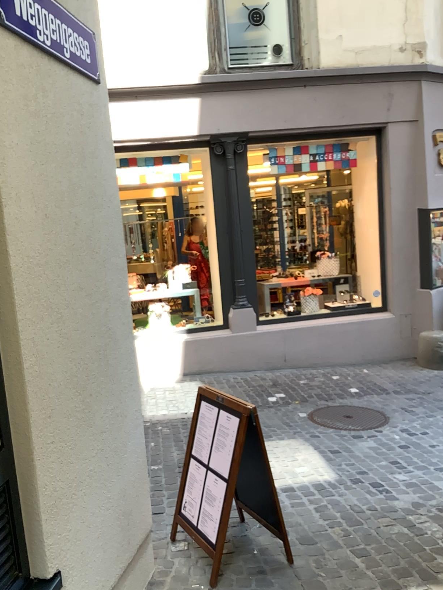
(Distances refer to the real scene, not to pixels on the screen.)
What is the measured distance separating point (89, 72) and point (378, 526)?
2.73 m

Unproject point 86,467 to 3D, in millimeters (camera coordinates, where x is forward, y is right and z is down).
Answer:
(2131, -493, 628)

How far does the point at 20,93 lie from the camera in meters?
1.82

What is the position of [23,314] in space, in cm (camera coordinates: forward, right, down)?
(176, -60, 6)

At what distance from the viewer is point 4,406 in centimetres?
175

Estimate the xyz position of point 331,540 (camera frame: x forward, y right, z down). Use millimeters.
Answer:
(3092, 585, 1302)

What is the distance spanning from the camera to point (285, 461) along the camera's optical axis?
4223 millimetres

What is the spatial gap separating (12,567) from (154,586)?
1149mm

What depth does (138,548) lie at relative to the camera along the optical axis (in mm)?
2769

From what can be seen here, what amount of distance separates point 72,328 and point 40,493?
0.59m

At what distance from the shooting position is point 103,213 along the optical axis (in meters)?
2.44

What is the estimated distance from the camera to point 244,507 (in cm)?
288

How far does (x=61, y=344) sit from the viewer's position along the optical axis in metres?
2.01

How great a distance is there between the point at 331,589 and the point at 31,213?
2100mm

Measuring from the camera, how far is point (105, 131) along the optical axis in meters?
2.52

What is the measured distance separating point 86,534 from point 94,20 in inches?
81.5

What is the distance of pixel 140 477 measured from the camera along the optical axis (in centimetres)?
282
